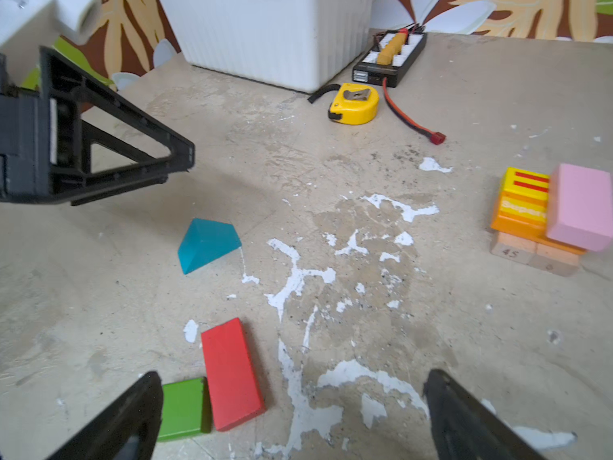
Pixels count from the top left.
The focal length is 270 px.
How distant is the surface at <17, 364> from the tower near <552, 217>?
Around 42.1 centimetres
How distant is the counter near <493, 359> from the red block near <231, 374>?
Around 17.1 centimetres
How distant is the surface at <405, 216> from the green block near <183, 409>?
Around 22.5 centimetres
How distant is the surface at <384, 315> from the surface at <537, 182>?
Around 15.9 centimetres
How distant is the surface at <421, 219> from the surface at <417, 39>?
Around 33.1 centimetres
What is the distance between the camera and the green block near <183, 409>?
Around 16.7 centimetres
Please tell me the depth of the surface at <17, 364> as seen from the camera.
Around 20.9 centimetres
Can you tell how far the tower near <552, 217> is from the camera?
Around 19.8 centimetres
